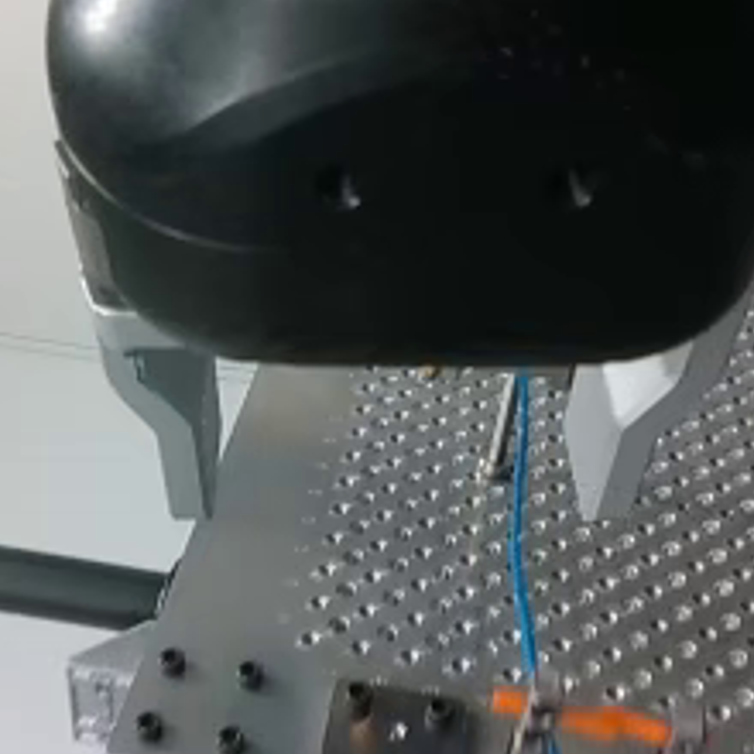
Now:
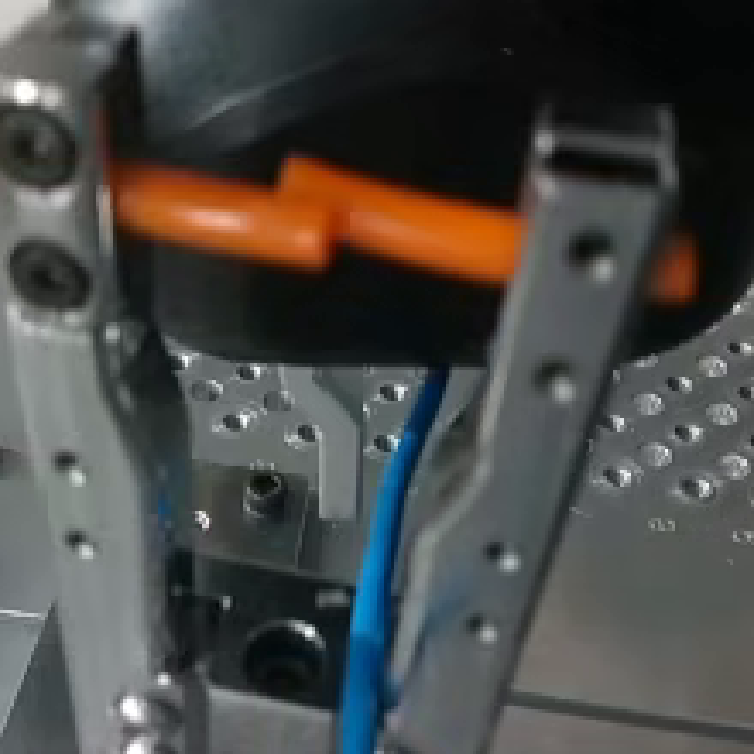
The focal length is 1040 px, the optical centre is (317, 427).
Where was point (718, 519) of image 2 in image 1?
[734, 735]
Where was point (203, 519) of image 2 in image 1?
[400, 729]
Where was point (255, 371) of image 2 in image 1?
[418, 620]
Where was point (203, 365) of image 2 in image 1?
[384, 615]
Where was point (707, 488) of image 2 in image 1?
[728, 713]
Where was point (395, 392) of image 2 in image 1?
[513, 637]
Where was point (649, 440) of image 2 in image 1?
[687, 677]
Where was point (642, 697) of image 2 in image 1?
out of view
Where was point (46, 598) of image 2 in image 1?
out of view
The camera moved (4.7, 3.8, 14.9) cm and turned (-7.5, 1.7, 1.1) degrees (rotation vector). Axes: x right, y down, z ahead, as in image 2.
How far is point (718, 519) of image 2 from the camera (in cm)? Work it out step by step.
Same point in image 1: (734, 735)
Lens distortion: small
Without the rotation = (734, 735) rotated by (7.5, -1.7, -1.1) degrees = (692, 582)
Shift in y = 582 − 519 = 63 px
Pixels from centre = 582 − 427 = 155 px
Depth = (focal length × move down − pixels from centre × move ahead) ÷ shift = (1040 × 3.8 − 155 × 14.9) ÷ 63 = (3952 − 2309.5) ÷ 63 = 1642.5 ÷ 63 = 26.1 cm
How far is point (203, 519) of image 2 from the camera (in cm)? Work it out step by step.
Same point in image 1: (400, 729)
Lens distortion: small
Without the rotation = (400, 729) rotated by (7.5, -1.7, -1.1) degrees = (371, 584)
Shift in x = 371 − 203 = 168 px
Pixels from centre = 371 − 317 = 54 px
Depth = (focal length × move right − pixels from centre × move ahead) ÷ shift = (1040 × 4.7 − 54 × 14.9) ÷ 168 = (4888 − 804.6) ÷ 168 = 4083.4 ÷ 168 = 24.3 cm
